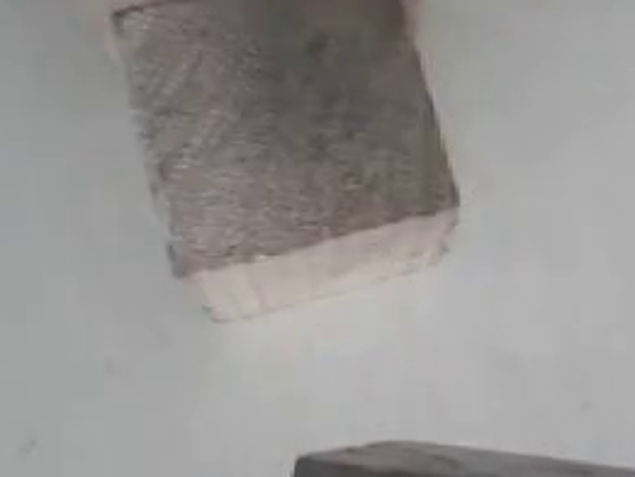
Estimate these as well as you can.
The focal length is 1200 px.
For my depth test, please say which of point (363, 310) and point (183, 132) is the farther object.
Point (363, 310).
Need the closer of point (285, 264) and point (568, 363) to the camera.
Point (285, 264).
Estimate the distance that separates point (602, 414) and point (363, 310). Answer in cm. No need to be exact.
Roughly 5 centimetres.
